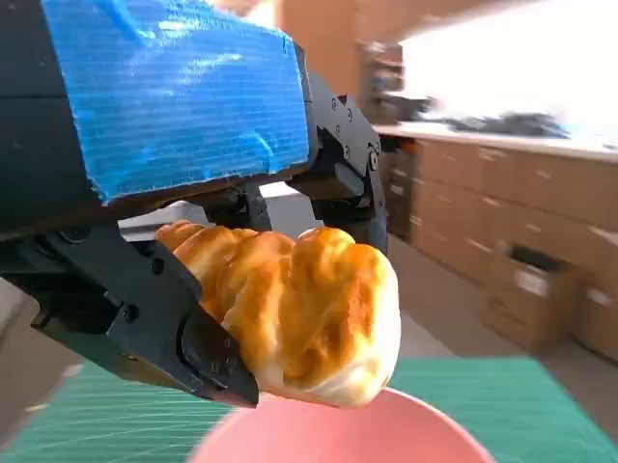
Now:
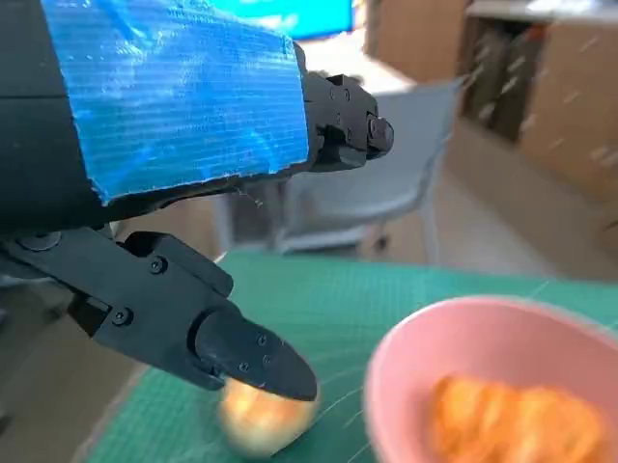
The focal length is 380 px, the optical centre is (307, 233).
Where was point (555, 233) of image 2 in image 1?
[451, 317]
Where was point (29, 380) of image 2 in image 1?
out of view
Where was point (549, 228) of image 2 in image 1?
[446, 312]
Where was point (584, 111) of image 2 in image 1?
[457, 209]
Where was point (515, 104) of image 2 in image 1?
[404, 205]
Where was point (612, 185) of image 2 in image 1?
[487, 270]
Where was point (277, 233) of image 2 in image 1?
hidden
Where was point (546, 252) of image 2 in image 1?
[445, 335]
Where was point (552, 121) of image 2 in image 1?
[435, 218]
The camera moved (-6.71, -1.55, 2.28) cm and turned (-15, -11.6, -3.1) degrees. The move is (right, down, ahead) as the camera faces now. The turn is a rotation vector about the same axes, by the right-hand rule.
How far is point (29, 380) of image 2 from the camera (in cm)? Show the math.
Same point in image 1: out of view, so can't triangulate
Depth by eye ~ 127.6 cm
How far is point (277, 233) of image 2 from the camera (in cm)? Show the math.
Same point in image 1: hidden, so can't triangulate
Depth by eye ~ 116.0 cm
